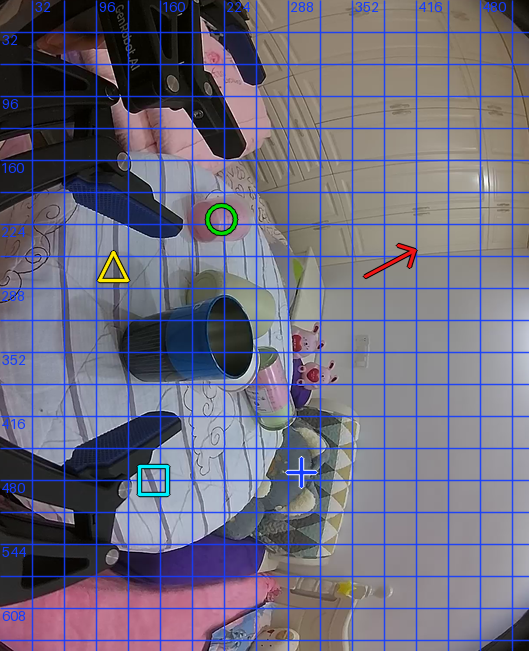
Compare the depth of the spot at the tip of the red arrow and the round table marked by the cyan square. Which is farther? the spot at the tip of the red arrow
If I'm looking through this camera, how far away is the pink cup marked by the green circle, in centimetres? roughly 30.3 cm
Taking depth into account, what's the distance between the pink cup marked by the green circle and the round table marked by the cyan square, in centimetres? roughly 30.8 cm
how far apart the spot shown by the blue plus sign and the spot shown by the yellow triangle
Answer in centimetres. roughly 90.4 cm
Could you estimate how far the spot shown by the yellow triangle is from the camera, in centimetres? roughly 21.8 cm
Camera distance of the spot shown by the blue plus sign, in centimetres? roughly 85.2 cm
